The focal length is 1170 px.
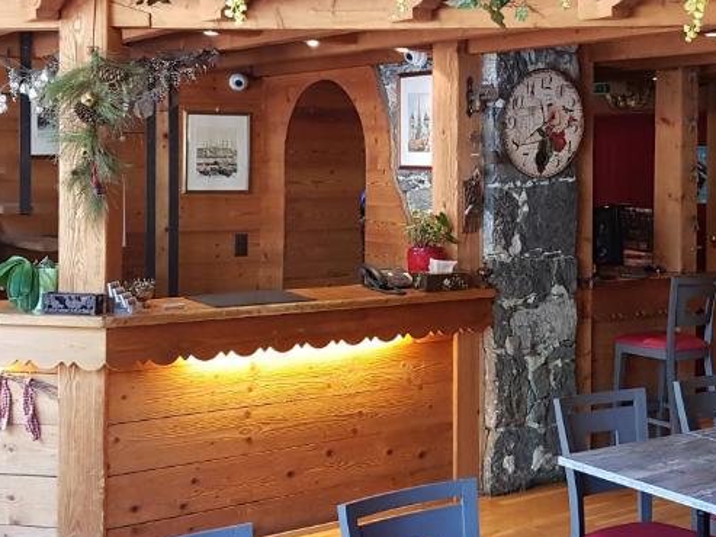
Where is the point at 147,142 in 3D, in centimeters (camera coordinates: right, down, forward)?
(-107, -65, 608)

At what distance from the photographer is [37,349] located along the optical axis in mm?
5137

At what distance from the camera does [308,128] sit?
882 cm

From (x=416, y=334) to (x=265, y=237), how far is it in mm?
2897

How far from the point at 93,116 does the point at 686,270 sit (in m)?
4.08

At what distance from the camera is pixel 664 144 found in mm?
7613

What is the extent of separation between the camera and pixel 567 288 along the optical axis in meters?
6.55

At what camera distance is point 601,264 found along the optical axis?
24.8 ft

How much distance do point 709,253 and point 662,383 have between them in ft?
5.73

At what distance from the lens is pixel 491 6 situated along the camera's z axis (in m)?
2.73

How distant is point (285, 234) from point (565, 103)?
290cm

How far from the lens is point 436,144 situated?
20.7 ft

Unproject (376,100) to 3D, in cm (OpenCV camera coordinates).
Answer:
(12, -105, 728)

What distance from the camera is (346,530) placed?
303 centimetres

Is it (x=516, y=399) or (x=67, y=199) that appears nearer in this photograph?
(x=67, y=199)

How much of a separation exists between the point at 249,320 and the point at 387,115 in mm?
2237

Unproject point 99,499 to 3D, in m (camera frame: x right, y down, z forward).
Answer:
(-1.10, 0.98, 5.24)

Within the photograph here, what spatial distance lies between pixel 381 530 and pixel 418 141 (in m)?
4.05

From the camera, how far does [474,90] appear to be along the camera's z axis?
6.21 meters

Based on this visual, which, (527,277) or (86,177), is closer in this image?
(86,177)

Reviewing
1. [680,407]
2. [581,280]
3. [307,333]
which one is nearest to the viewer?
[680,407]

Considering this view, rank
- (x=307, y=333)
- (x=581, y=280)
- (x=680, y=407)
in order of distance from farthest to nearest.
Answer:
(x=581, y=280)
(x=307, y=333)
(x=680, y=407)

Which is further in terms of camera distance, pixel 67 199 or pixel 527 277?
pixel 527 277
